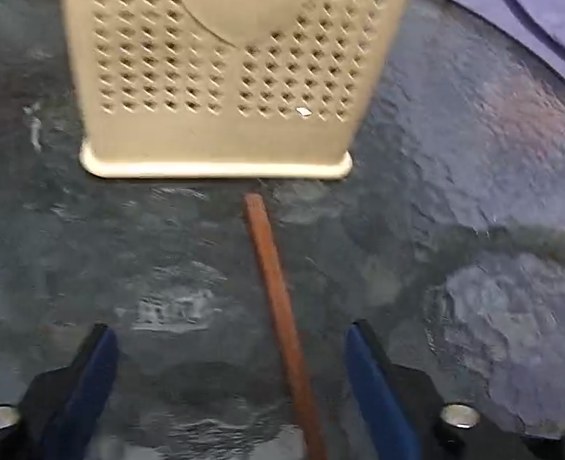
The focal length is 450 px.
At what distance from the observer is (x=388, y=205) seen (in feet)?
0.732

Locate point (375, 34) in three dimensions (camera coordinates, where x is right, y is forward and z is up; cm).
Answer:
(3.8, 16.3, 7.6)

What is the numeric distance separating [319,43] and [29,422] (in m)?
0.158

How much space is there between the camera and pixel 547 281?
0.212 m

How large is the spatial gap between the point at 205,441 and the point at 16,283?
0.313 feet

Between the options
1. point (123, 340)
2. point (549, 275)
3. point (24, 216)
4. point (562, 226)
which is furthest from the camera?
point (562, 226)

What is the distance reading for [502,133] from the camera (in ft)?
0.978

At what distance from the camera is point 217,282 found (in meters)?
0.176

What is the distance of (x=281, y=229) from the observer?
0.654 ft

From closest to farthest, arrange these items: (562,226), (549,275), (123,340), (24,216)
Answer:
(123,340)
(24,216)
(549,275)
(562,226)

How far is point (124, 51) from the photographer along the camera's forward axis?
15.2cm

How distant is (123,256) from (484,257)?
171 millimetres

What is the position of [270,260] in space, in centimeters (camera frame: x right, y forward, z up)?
(-0.5, 18.8, -1.3)

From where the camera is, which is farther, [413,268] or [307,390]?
[413,268]

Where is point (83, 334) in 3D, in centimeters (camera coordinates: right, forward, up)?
(-7.1, 14.9, -3.9)

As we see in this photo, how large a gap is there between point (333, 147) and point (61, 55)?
0.197 metres

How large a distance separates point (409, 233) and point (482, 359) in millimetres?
71

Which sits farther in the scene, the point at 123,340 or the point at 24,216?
the point at 24,216

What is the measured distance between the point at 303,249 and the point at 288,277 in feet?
0.056

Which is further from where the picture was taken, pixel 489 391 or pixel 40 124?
pixel 40 124

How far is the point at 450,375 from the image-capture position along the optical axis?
167mm

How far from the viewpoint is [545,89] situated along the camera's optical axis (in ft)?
1.241

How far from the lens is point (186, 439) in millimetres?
134
